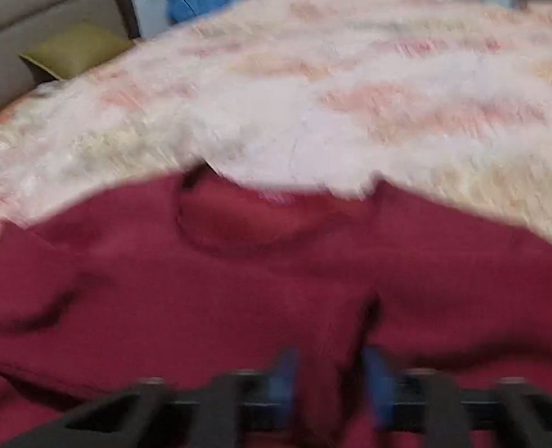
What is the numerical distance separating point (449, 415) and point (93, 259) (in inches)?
10.73

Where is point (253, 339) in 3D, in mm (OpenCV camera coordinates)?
(-12, 58, 207)

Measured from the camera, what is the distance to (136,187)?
0.382 meters

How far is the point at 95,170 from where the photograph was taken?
47.9cm

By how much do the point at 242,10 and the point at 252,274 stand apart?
1225 millimetres

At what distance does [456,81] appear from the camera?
501 millimetres

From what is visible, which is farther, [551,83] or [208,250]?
[551,83]

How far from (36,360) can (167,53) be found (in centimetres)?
96.6

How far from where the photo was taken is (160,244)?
0.311 meters

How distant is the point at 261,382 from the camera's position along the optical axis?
0.311 feet

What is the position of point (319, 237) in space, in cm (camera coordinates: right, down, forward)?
(2.6, 0.8, 25.4)

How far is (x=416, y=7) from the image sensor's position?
1011mm

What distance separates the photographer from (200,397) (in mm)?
83

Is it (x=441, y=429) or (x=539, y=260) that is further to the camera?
(x=539, y=260)

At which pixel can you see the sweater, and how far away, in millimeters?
(494,313), 176 millimeters

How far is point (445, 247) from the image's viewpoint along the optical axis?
226 mm

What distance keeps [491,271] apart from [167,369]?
177mm

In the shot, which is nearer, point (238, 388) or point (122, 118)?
point (238, 388)
